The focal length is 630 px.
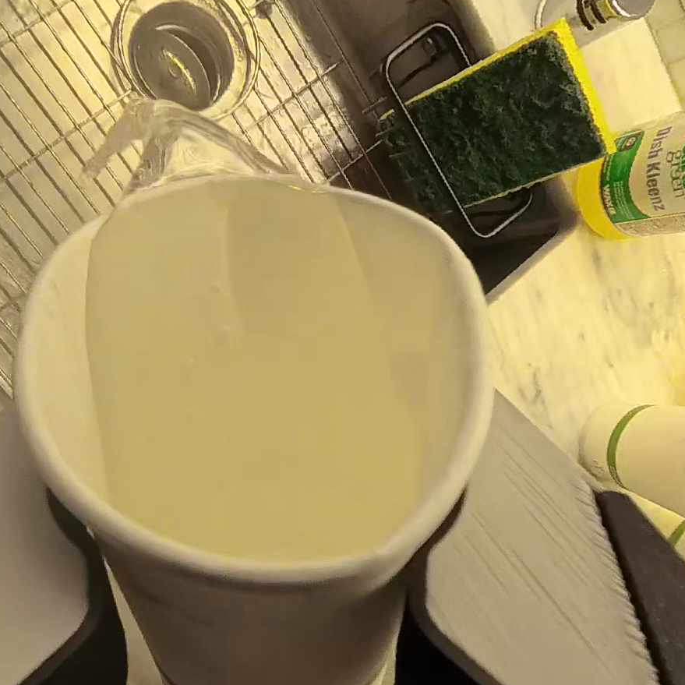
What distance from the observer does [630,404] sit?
1.701ft

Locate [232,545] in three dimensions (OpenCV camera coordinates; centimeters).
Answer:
(-2.9, 5.3, 15.2)

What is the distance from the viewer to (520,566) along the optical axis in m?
0.080

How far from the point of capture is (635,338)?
539 millimetres

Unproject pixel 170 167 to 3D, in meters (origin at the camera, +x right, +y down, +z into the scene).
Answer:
(-0.137, -0.130, 0.485)

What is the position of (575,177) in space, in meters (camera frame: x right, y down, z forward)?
(0.164, -0.115, 0.501)

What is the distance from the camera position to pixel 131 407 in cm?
13.6

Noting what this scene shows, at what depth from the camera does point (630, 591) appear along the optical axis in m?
0.078

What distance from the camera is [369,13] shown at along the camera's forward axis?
548 millimetres

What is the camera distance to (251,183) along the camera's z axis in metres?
0.140

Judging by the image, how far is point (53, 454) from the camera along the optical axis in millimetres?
76

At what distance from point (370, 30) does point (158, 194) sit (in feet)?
1.590

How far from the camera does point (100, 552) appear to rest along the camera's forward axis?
7.5cm
